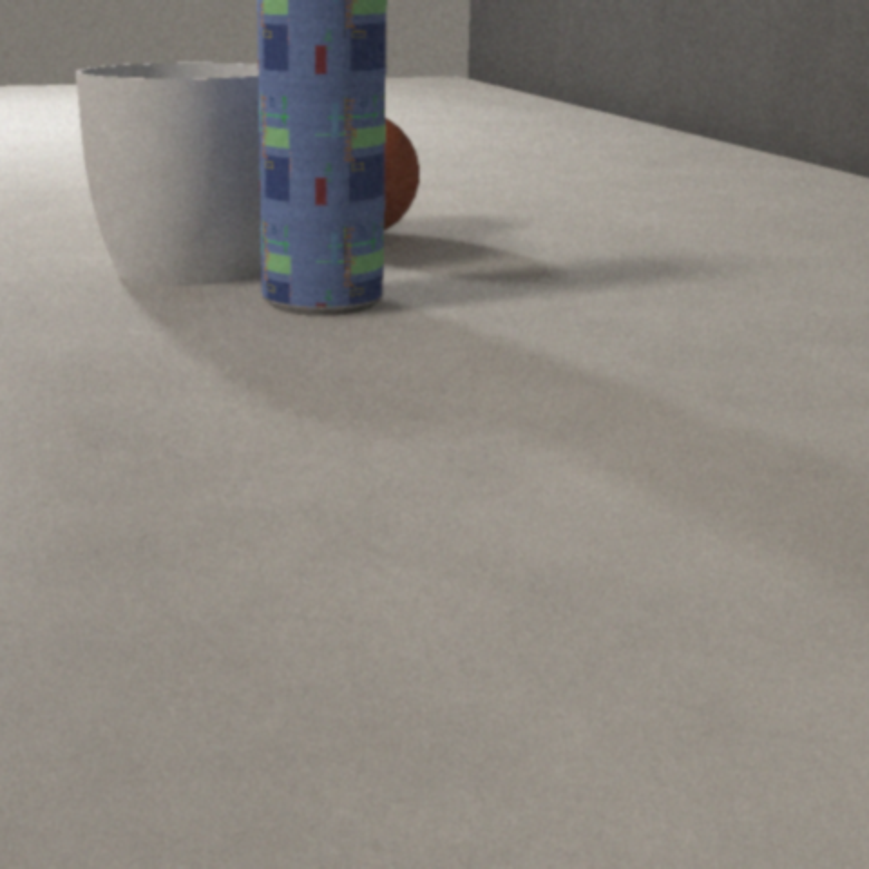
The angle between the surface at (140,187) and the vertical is 7 deg.
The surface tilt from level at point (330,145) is 90 deg.
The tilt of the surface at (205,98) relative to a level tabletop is 90 deg.
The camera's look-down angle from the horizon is 19 deg.
